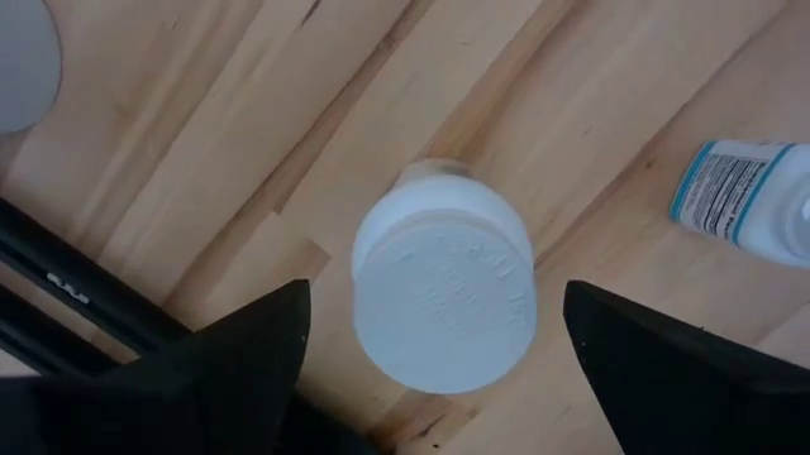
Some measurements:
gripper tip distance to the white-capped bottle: 0.5 cm.
